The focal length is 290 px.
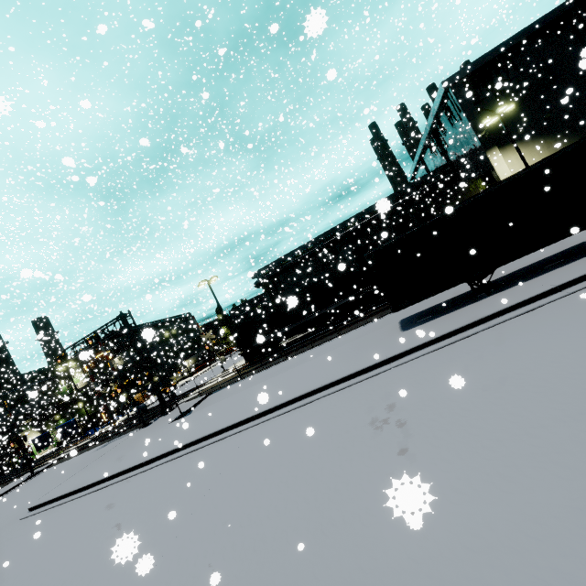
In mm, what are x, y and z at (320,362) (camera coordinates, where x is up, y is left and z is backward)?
(-3430, -1340, -14539)

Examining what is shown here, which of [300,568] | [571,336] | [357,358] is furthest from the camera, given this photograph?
[357,358]

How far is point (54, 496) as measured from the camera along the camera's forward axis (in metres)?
14.2

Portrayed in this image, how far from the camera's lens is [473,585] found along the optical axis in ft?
9.41

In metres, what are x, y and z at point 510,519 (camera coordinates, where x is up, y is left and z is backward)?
(-2.55, -2.44, -3.29)

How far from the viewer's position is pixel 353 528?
4.22 meters

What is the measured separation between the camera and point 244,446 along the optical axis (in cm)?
938

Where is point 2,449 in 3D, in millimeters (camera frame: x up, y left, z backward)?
(-25825, 48090, -48469)

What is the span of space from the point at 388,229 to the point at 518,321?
2550 cm

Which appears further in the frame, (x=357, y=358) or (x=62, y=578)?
(x=357, y=358)

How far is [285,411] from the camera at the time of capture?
1051 cm

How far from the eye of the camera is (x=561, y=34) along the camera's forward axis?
25453mm

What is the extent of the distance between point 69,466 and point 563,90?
172 feet

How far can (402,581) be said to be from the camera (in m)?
3.22

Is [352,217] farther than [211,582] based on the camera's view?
Yes

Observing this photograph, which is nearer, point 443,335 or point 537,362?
point 537,362

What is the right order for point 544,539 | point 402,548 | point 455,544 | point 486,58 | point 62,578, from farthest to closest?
1. point 486,58
2. point 62,578
3. point 402,548
4. point 455,544
5. point 544,539

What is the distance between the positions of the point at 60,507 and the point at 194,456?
25.5 ft

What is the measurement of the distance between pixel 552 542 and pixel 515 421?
2.10m

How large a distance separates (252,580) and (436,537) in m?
2.68

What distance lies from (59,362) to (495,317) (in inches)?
1249

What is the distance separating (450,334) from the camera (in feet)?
31.3

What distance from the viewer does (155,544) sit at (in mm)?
6367
